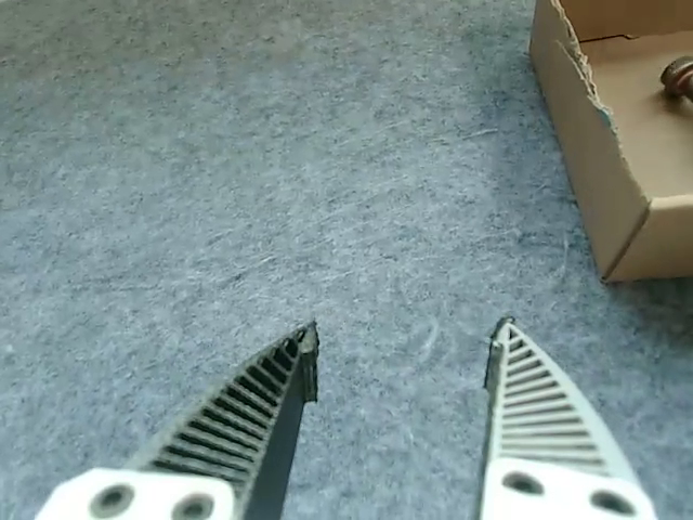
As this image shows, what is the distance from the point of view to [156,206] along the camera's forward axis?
257 millimetres

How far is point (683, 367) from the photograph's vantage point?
0.171 meters

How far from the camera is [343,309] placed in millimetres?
206

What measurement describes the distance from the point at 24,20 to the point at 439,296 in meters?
0.406

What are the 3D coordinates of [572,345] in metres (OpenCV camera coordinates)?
(0.084, 0.032, 0.182)

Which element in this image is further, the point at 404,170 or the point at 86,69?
the point at 86,69

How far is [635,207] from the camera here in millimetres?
157

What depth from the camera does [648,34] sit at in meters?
0.251

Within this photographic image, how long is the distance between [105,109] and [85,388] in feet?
0.600

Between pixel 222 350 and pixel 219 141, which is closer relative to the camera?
pixel 222 350

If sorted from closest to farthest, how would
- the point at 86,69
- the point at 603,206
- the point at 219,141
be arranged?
the point at 603,206 → the point at 219,141 → the point at 86,69

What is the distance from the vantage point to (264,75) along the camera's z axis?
0.972 feet

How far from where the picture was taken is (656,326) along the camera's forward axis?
18.0cm

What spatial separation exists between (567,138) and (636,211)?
70 millimetres

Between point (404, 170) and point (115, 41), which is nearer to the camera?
point (404, 170)

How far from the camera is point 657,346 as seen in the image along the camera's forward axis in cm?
17.7

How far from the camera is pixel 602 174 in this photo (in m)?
0.180

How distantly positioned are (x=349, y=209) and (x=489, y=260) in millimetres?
69

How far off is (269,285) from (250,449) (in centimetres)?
13.4

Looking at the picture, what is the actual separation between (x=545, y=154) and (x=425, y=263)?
0.081m

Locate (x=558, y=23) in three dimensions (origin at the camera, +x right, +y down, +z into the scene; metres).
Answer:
(0.091, -0.102, 0.210)

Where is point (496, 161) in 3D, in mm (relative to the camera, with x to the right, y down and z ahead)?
(71, -47, 232)

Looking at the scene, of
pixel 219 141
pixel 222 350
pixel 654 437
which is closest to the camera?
pixel 654 437
